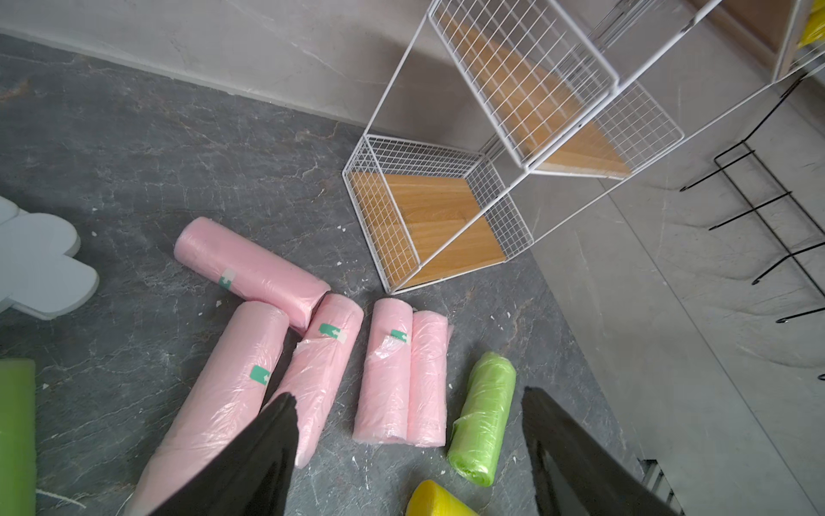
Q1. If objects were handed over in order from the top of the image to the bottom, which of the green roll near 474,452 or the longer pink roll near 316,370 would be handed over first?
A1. The longer pink roll

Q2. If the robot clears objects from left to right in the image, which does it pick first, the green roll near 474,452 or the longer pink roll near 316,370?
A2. The longer pink roll

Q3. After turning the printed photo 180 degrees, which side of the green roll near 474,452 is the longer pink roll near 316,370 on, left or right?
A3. Right

